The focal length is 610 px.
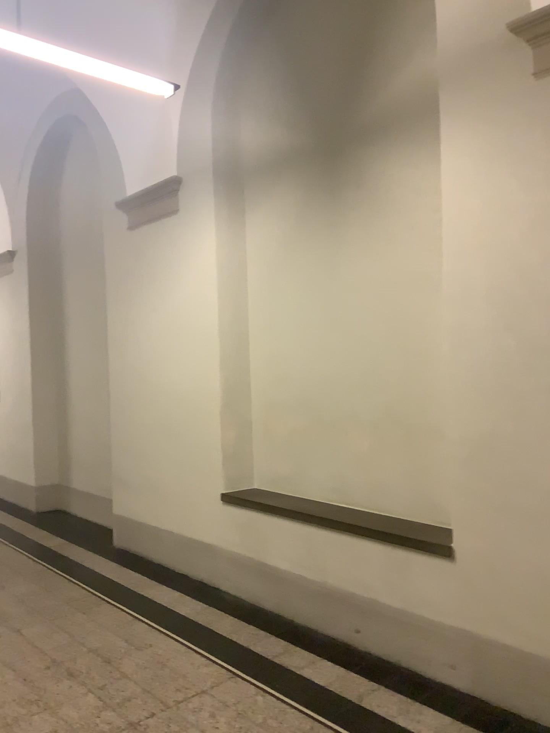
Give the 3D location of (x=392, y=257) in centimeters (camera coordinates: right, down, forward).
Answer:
(68, -58, 350)

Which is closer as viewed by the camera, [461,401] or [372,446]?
[461,401]

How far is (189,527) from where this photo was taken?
15.2 ft

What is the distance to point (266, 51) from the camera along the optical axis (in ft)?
13.9

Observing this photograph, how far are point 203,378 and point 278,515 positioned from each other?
44.8 inches

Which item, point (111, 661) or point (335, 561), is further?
point (335, 561)

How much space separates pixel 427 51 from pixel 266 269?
1.69 m

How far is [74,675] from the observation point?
3107 mm

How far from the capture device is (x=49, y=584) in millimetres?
4426

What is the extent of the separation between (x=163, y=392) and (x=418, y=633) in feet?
8.71

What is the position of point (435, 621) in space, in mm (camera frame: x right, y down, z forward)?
(807, 1314, 3033)

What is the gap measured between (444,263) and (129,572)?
3.32 meters

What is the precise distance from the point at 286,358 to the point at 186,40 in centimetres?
241

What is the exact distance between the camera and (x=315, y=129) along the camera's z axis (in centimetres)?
392

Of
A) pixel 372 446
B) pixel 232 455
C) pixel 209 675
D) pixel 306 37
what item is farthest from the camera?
pixel 232 455

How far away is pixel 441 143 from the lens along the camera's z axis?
117 inches

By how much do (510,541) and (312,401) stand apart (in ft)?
5.24

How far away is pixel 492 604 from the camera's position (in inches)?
110

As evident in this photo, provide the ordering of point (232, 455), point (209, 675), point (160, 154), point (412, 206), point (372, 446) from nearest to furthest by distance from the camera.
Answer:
1. point (209, 675)
2. point (412, 206)
3. point (372, 446)
4. point (232, 455)
5. point (160, 154)

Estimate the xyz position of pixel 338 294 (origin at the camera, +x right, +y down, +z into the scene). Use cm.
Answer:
(40, -40, 381)

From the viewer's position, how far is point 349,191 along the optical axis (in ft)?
12.2

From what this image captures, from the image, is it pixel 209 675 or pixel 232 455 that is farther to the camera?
pixel 232 455

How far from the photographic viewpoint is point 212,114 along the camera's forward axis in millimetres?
4359
